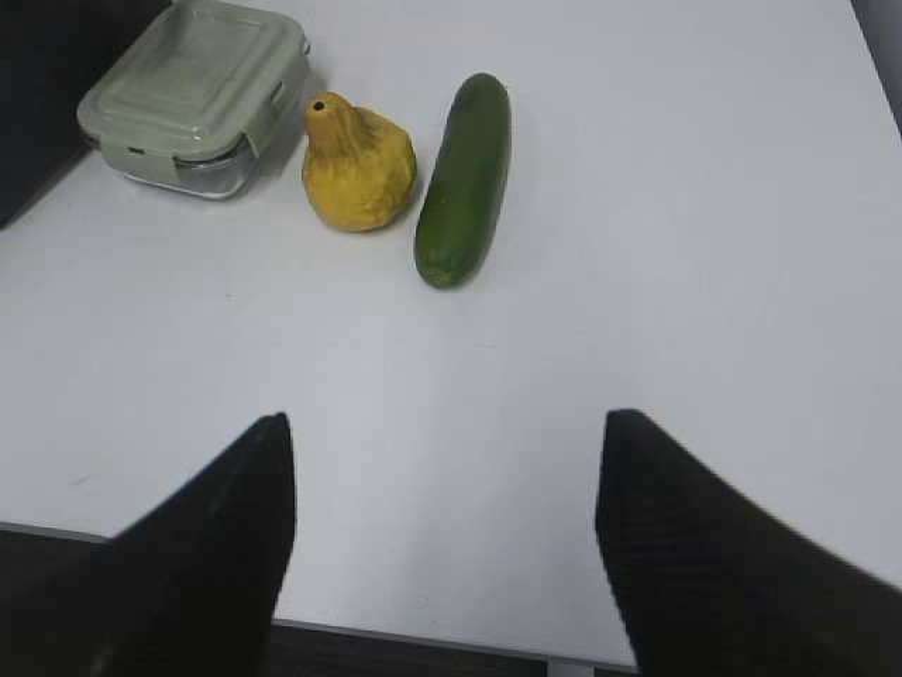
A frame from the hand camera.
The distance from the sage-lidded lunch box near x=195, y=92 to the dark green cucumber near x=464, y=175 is 165 millimetres.
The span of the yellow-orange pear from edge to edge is 65 millimetres.
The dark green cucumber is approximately 45 millimetres in width.
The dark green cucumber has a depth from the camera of 402 millimetres.
